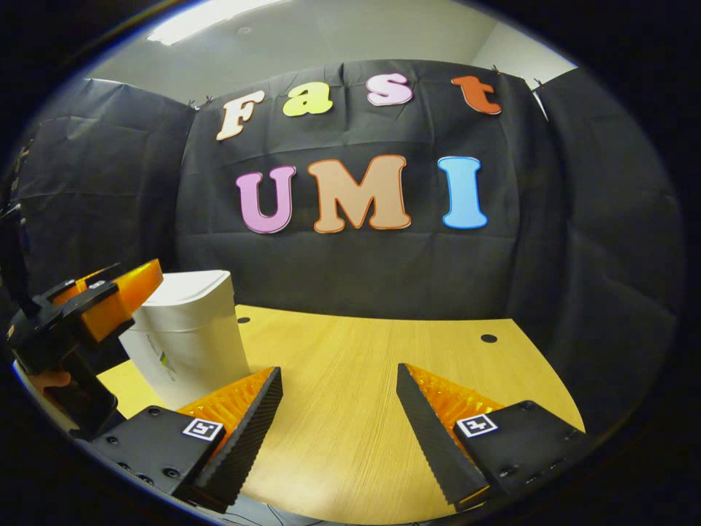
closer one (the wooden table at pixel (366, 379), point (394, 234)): The wooden table at pixel (366, 379)
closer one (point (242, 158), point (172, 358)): Point (172, 358)
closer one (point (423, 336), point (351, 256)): Point (423, 336)
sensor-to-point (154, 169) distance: 851 millimeters
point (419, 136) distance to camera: 746 millimeters
